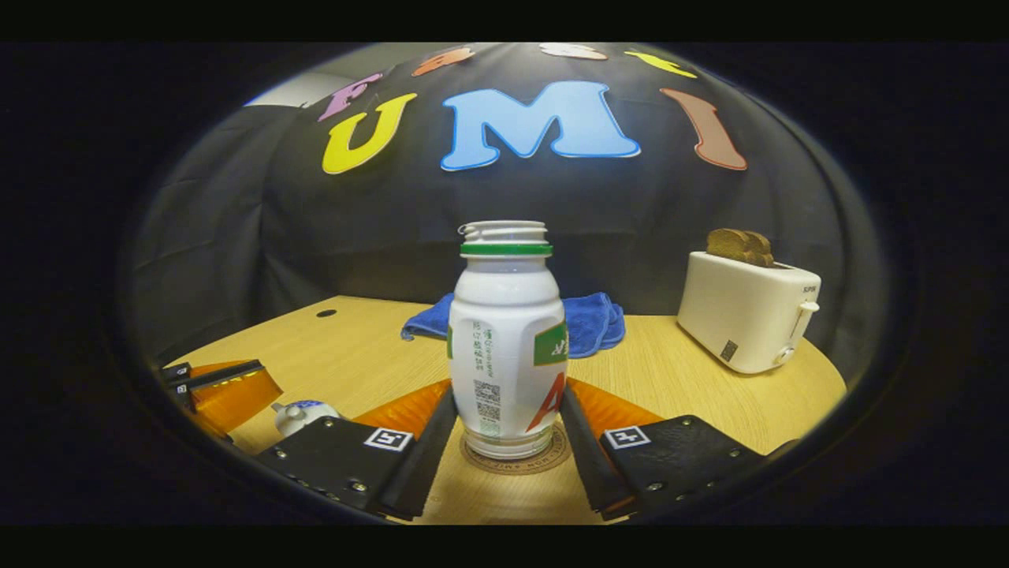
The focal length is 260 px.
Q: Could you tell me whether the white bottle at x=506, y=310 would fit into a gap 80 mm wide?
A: Yes
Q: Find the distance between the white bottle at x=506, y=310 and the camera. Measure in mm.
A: 99 mm
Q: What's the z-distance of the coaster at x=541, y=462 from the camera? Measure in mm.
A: 142 mm
